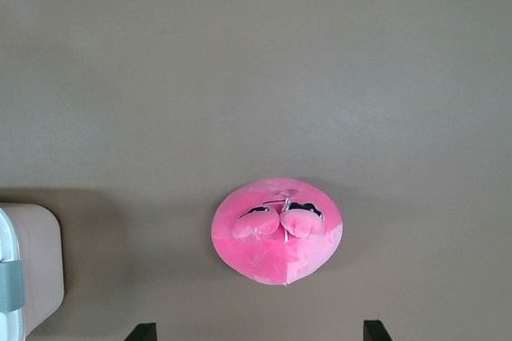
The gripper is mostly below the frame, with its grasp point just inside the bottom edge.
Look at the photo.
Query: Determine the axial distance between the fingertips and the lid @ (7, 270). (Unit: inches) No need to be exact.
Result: 11 inches
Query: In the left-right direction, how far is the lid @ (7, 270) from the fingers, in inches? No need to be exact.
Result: Left 13 inches
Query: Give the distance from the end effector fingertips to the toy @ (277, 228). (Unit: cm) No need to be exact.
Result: 26 centimeters
